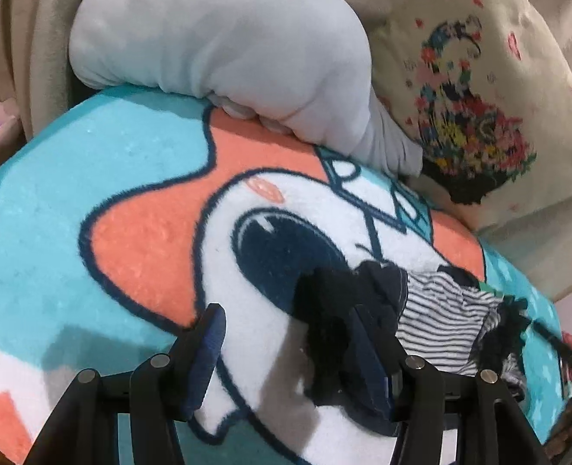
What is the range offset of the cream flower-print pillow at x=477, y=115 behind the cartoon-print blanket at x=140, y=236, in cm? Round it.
5 centimetres.

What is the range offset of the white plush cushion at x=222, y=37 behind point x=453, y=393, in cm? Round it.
12 centimetres.

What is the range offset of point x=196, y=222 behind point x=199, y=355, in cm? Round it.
10 centimetres.

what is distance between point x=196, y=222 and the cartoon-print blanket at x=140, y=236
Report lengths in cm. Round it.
4 centimetres.

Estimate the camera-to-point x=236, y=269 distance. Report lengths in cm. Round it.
17 centimetres.

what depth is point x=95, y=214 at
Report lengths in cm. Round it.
15 centimetres.

